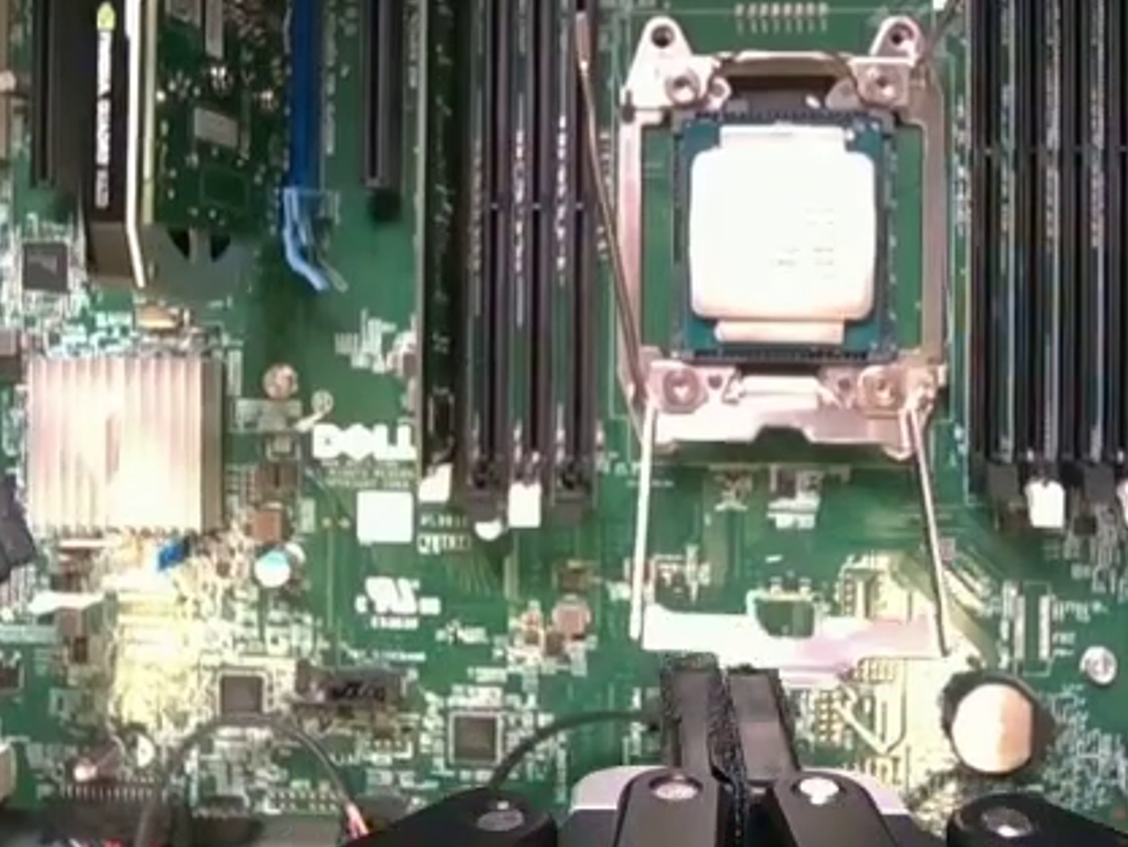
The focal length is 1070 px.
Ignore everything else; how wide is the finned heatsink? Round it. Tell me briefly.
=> The true width of the finned heatsink is 5 centimeters.
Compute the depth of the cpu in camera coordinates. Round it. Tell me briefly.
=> Measured from the camera, the cpu is 24 centimeters away.
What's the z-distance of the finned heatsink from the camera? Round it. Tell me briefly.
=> The finned heatsink sits 25 centimeters from the camera.
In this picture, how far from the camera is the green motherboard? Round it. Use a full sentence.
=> Judging by eye, the green motherboard is 26 centimeters from the camera.
